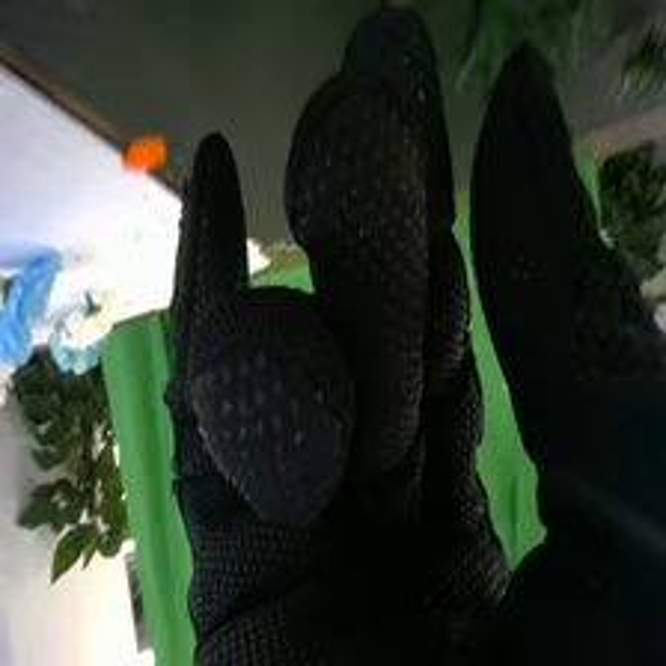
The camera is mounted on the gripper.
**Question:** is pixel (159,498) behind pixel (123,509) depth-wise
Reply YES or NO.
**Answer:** NO

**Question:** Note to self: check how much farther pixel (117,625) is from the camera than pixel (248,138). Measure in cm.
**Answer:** 303 centimetres

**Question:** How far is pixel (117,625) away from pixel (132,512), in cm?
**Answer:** 252 centimetres

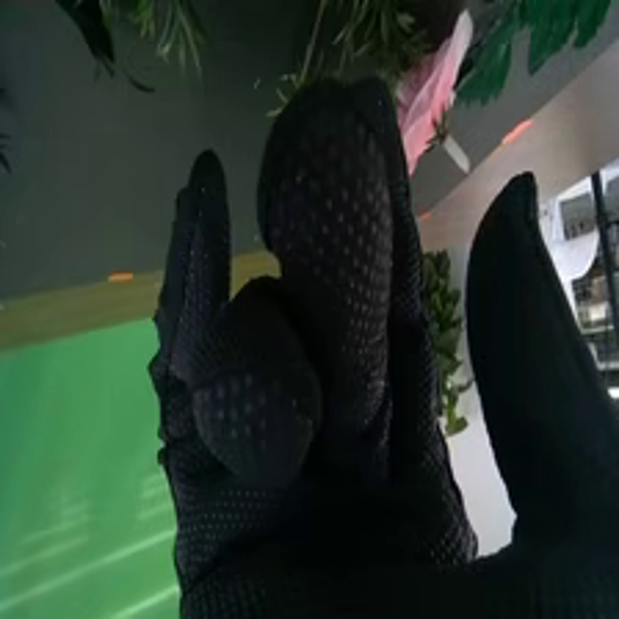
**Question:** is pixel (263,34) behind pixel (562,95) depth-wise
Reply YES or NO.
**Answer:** NO

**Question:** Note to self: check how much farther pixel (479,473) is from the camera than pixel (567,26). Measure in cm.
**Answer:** 275 centimetres

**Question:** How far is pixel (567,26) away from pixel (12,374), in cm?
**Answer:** 142 centimetres

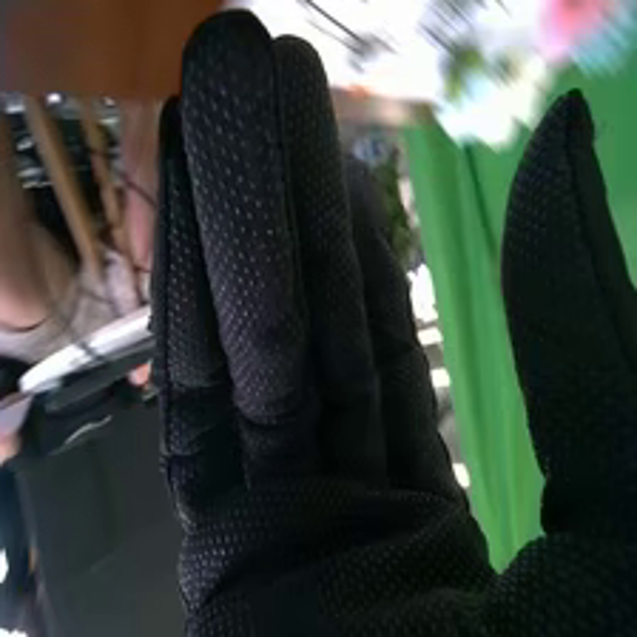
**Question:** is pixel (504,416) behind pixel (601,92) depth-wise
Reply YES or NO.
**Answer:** YES

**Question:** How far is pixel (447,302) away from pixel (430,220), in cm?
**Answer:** 22 centimetres

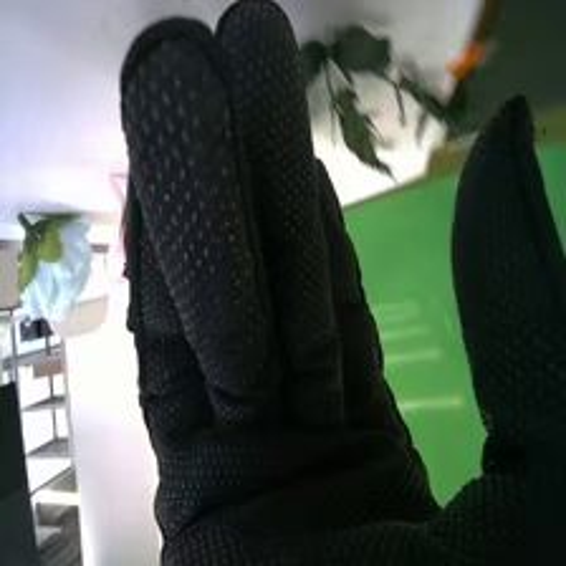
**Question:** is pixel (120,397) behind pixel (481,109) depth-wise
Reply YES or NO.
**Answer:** YES

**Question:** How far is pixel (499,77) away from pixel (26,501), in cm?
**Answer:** 103 centimetres

